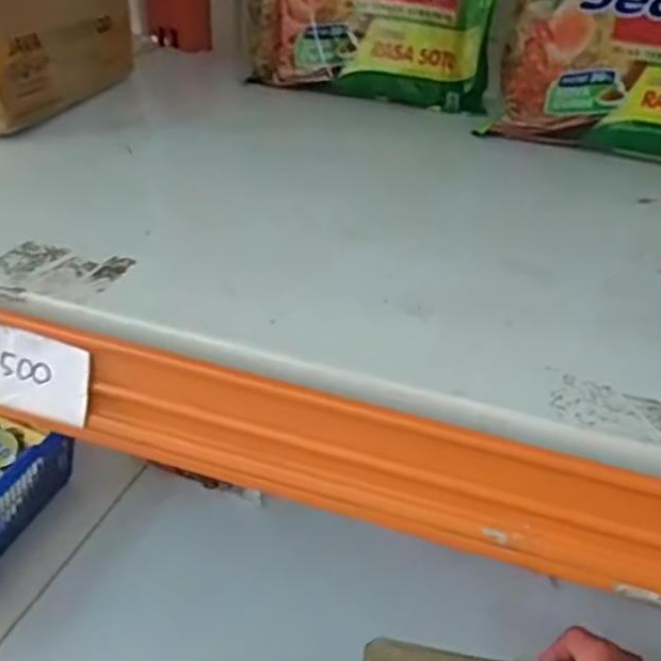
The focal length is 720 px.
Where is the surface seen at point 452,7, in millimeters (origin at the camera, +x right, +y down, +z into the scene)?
(73, -189, 434)

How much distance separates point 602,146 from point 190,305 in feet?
0.862

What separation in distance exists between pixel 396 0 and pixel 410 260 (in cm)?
22.8

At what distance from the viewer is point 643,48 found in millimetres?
383

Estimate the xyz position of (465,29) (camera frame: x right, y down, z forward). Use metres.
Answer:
(0.082, -0.182, 0.446)

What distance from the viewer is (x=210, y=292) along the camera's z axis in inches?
9.90

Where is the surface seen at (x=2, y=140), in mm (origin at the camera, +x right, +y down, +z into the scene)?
(-157, -91, 360)

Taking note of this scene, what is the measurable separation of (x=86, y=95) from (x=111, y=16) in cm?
5.0

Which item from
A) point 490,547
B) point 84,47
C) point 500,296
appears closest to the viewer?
point 490,547

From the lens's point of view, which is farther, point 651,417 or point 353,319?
point 353,319

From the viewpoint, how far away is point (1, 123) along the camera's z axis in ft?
1.166

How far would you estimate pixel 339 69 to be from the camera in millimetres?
453

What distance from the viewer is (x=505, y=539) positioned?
20.2cm

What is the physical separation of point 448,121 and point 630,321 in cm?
22.8

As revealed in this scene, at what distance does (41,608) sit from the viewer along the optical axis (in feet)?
1.797

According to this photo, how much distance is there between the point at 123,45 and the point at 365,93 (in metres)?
0.148

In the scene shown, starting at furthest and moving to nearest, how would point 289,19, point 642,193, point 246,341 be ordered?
point 289,19 → point 642,193 → point 246,341

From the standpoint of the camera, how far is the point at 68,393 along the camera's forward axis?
0.773ft

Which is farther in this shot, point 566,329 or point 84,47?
point 84,47

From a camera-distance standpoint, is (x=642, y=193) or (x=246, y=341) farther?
(x=642, y=193)

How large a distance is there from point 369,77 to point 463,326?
0.849 feet

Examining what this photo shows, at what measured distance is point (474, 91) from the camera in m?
0.460

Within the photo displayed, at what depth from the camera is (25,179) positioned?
12.56 inches
